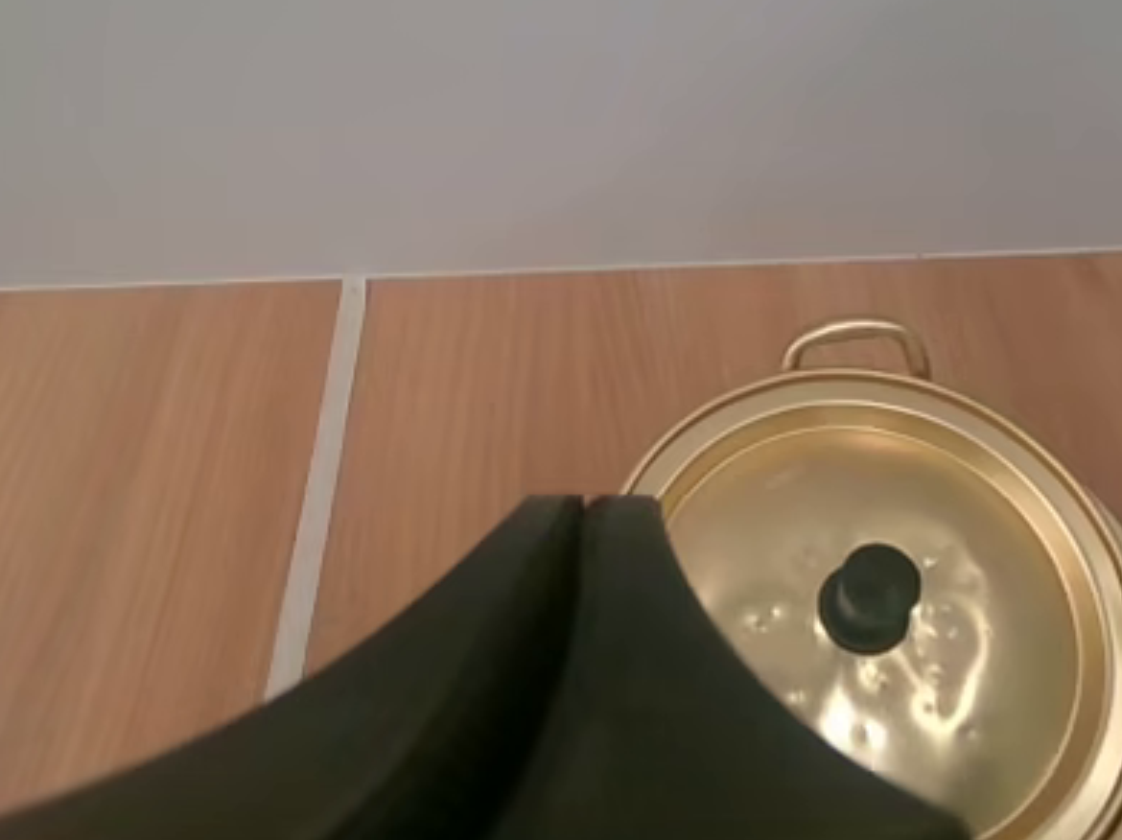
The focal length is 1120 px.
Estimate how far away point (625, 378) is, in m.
0.484
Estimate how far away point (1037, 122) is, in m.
0.457
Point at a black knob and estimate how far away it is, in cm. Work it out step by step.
Location: (870, 594)
Edge pixels: (836, 641), (909, 559)
Size in the image = √((909 - 836)² + (641 - 559)²) = 110 px
True size ≈ 3.3 cm
Distance from the camera = focal length × true size / size in the image = 1120 × 3.3 / 110 = 33.6 cm
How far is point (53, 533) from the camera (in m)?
0.441
